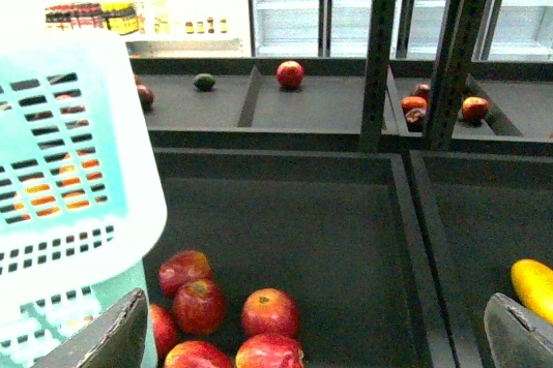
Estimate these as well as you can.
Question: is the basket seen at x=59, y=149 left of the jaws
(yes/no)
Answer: Yes.

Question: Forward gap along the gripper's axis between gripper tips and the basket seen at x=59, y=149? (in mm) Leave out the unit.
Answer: 310

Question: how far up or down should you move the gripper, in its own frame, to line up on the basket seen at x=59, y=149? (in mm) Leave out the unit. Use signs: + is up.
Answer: -79

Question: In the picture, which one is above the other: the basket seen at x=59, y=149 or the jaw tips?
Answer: The basket seen at x=59, y=149.

